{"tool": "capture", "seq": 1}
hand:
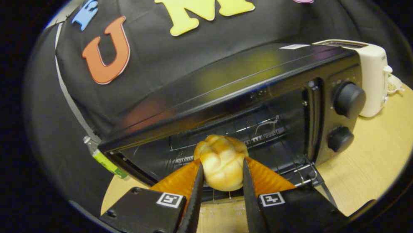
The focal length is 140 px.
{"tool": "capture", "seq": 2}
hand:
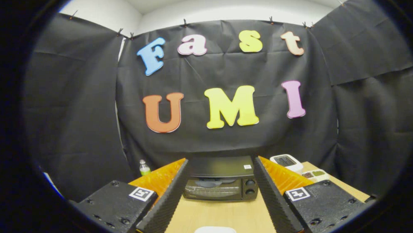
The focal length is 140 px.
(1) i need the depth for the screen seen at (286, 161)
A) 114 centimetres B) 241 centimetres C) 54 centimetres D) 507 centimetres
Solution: C) 54 centimetres
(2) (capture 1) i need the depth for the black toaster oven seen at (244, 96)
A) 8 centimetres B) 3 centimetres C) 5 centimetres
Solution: A) 8 centimetres
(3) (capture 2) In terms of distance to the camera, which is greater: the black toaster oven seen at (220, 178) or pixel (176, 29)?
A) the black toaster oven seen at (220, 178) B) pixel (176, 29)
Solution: B) pixel (176, 29)
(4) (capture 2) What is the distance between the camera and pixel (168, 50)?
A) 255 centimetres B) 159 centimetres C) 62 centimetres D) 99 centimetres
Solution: D) 99 centimetres
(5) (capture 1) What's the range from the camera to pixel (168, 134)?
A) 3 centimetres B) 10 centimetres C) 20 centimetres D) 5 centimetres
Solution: B) 10 centimetres
